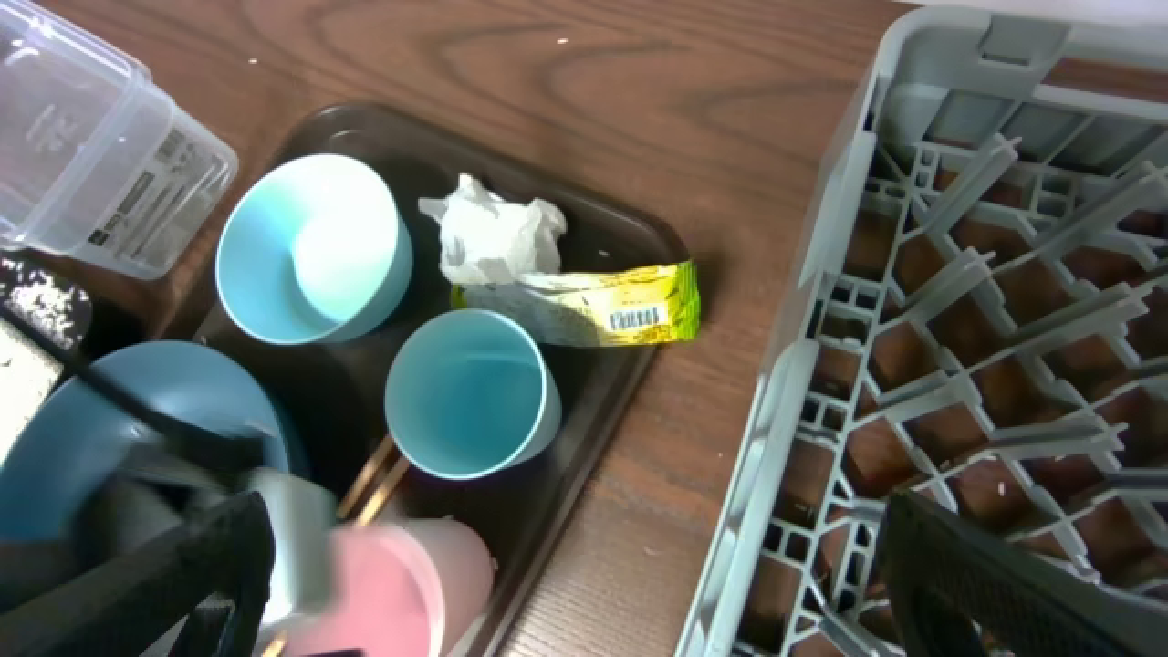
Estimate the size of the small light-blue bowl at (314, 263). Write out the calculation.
Physical span ≈ 12.2 cm
Edges: (217, 257), (408, 240)
Apparent span = sqrt((408 - 217)^2 + (257 - 240)^2) = 192 px
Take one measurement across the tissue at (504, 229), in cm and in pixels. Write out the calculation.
Physical span ≈ 7.5 cm
Edges: (440, 229), (564, 229)
Apparent span = 564 - 440 = 124 px
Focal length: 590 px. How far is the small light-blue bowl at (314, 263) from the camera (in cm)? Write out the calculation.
Distance from the camera = focal length * physical span / apparent span = 590 * 12.2 / 192 = 37.5 cm
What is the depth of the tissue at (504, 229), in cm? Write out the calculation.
Distance from the camera = focal length * physical span / apparent span = 590 * 7.5 / 124 = 35.7 cm
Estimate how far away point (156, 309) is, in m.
0.42
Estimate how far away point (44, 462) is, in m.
0.36
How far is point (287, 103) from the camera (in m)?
0.45
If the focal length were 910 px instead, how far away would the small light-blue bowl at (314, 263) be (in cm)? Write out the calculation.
Distance from the camera = focal length * physical span / apparent span = 910 * 12.2 / 192 = 57.8 cm
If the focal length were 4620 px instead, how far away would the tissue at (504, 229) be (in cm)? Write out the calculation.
Distance from the camera = focal length * physical span / apparent span = 4620 * 7.5 / 124 = 279.4 cm
